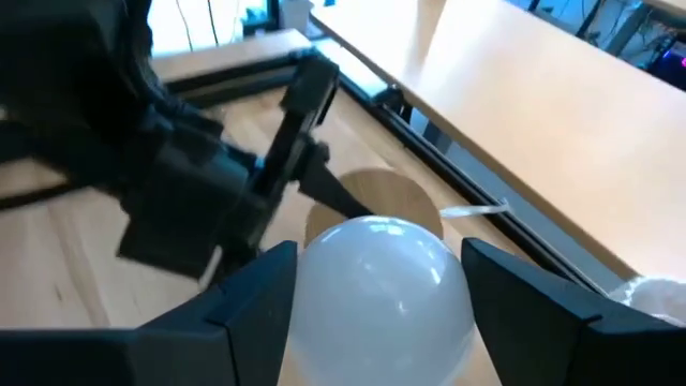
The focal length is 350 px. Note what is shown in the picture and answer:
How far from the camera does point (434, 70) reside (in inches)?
31.93

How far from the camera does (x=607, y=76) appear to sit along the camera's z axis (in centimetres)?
89.6

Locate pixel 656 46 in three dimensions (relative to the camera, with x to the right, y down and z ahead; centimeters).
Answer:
(201.8, -97.6, 227.2)

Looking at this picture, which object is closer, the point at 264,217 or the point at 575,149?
the point at 264,217

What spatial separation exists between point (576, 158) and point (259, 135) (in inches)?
22.68

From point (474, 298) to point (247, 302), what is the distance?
2.44 inches

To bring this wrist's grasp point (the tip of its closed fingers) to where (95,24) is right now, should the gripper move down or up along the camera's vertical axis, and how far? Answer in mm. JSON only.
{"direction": "up", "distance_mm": 79}

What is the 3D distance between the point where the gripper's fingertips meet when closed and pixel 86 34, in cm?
13.1

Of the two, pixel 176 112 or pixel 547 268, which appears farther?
pixel 547 268

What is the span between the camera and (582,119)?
0.74 meters

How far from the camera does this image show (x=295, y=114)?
18.6 cm

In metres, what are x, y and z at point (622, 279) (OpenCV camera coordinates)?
(0.402, 0.124, 0.508)

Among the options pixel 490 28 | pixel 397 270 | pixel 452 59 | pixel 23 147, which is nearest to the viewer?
pixel 397 270

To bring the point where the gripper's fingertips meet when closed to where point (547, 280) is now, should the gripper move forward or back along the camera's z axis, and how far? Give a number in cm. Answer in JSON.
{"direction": "back", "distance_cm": 3.4}

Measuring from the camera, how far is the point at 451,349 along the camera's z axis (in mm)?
98

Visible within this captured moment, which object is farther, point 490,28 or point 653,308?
point 490,28

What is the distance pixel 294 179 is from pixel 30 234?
0.40 metres

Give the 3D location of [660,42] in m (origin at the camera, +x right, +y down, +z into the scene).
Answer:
(2.023, -0.993, 2.248)

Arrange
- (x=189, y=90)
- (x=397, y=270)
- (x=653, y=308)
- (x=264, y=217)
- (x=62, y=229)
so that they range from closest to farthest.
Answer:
(x=397, y=270)
(x=264, y=217)
(x=653, y=308)
(x=62, y=229)
(x=189, y=90)

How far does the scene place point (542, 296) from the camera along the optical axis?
6.7 cm

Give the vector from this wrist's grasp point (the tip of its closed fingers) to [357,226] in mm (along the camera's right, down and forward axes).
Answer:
(-8, -8, 0)

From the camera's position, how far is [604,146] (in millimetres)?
685

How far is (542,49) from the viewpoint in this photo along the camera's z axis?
0.96 meters

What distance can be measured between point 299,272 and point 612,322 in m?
0.08

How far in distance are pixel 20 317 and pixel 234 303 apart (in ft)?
1.37

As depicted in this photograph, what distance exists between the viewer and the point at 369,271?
0.10 metres
